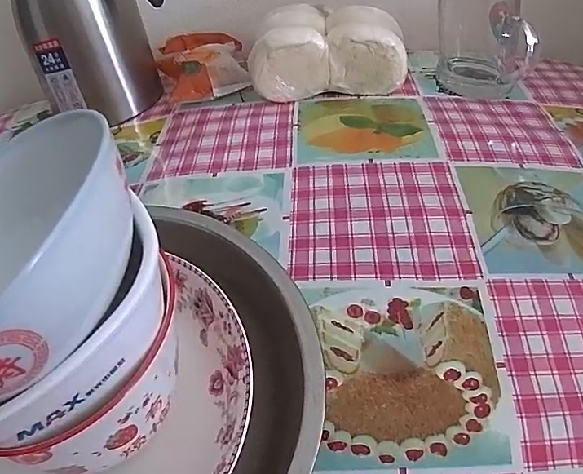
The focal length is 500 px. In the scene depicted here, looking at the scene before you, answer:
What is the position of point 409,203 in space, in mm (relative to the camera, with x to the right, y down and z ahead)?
(83, -26, 350)

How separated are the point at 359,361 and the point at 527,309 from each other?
109mm

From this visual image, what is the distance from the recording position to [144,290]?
0.144m

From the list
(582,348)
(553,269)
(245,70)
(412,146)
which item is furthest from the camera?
(245,70)

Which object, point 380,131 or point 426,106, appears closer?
point 380,131

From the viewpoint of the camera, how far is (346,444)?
0.222m

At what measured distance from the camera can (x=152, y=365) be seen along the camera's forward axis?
6.26 inches

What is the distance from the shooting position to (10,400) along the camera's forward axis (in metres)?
0.119

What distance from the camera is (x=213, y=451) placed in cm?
18.8

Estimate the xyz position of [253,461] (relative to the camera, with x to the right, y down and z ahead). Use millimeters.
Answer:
(-13, 81, 169)

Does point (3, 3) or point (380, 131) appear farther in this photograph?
point (3, 3)

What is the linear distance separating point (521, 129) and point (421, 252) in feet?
0.650

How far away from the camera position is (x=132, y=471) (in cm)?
19.1

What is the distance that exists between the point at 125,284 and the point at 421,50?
0.574m

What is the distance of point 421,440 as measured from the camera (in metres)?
0.219

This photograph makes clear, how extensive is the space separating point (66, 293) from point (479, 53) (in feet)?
1.534

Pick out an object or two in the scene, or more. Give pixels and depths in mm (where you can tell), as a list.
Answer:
- steel thermos jug [84, 22]: 436 mm
- floral plate [208, 447]: 192 mm
- glass mug [482, 37]
- snack packet [196, 65]: 487 mm
- strawberry bowl [127, 441]: 169 mm
- steel pan [283, 383]: 193 mm

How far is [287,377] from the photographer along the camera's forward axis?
0.636 ft
